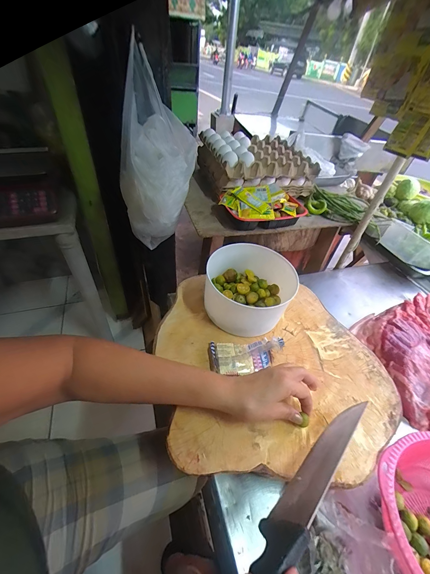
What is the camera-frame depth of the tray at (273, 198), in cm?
65.8
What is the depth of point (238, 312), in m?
0.45
